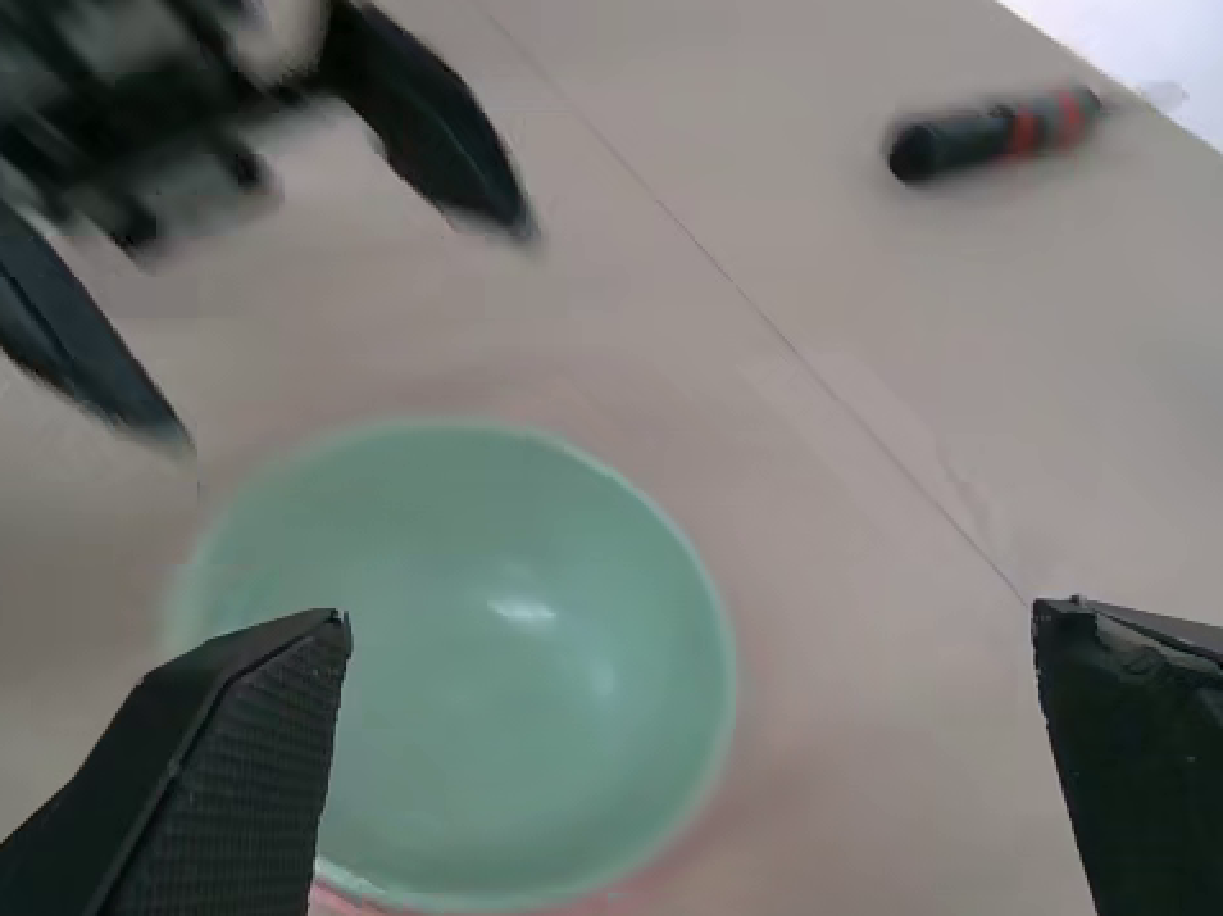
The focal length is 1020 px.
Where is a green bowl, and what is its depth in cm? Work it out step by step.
Location: (537, 717)
Endpoints: (332, 443), (614, 881)
Span in pixels = √((614 - 332)² + (881 - 443)²) = 521 px
Real span ≈ 14.6 cm
Depth = focal length × real span / span in pixels = 1020 × 14.6 / 521 = 28.6 cm
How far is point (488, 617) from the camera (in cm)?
31.3
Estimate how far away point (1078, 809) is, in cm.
9.1
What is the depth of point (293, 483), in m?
0.291
